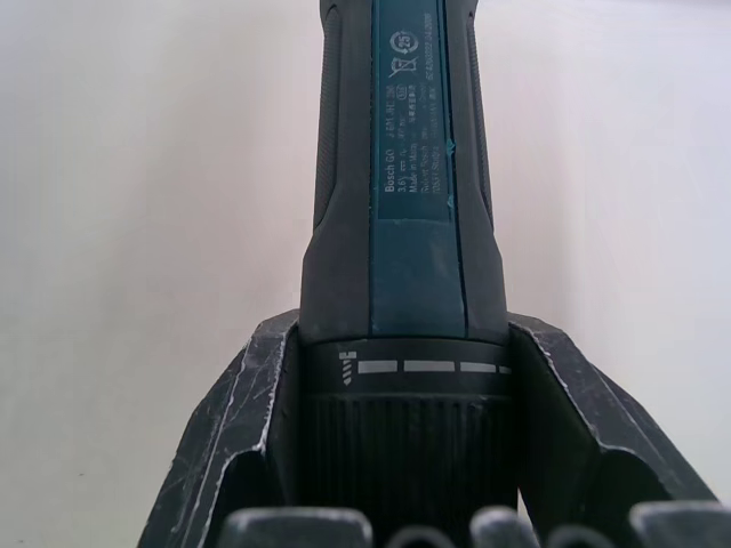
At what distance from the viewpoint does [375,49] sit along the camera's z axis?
86 millimetres

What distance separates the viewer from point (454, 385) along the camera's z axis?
0.226 feet

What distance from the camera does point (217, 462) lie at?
57mm

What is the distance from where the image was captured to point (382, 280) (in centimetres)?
7.3

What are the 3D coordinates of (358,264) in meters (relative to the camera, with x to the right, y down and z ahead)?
(-0.002, -0.001, 0.074)

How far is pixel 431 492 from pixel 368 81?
72mm

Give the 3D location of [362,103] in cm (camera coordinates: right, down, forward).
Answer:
(-0.1, -3.1, 8.3)

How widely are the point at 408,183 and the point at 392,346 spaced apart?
0.028m

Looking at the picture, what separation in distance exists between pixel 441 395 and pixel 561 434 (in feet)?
0.058

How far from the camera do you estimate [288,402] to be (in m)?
0.069

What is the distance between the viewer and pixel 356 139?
0.081m

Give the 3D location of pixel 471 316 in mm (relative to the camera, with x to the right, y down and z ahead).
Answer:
(17, 7, 72)

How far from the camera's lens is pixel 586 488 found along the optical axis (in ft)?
0.197

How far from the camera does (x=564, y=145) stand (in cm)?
21.8

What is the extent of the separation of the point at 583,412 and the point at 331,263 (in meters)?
0.044

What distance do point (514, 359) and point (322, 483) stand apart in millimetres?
38

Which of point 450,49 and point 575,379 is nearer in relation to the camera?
point 575,379

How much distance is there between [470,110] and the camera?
85 mm
